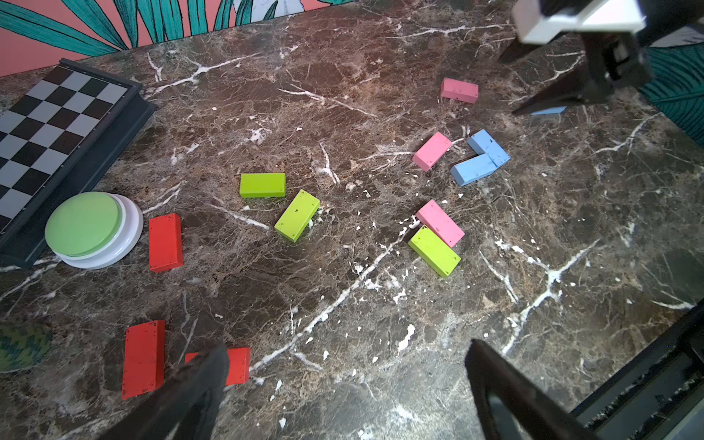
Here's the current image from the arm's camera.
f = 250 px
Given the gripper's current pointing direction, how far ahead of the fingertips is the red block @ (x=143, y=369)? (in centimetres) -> 8.9 centimetres ahead.
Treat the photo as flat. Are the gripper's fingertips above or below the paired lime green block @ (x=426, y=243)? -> In the photo, the gripper's fingertips are below the paired lime green block @ (x=426, y=243).
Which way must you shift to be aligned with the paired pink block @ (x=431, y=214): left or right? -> The answer is right.
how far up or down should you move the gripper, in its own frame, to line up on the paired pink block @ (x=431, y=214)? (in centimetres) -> In gripper coordinates, the vertical correction needed to align with the paired pink block @ (x=431, y=214) is 6.3 centimetres down.
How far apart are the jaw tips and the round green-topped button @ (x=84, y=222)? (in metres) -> Something like 0.342 metres.
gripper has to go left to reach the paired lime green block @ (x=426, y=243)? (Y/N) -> N.
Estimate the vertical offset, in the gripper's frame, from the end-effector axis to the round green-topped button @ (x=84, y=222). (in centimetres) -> The gripper should go 4.3 centimetres down.
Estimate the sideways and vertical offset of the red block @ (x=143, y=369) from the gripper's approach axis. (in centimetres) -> Aligning the claw with the red block @ (x=143, y=369) in the gripper frame takes 20.0 centimetres to the left and 15.0 centimetres down.
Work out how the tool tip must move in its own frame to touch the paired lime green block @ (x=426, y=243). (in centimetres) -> It's 10.3 centimetres to the right, 8.6 centimetres down and 20.1 centimetres forward in the gripper's frame.
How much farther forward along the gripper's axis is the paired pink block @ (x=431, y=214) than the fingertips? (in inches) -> That'd be 9.1 inches.
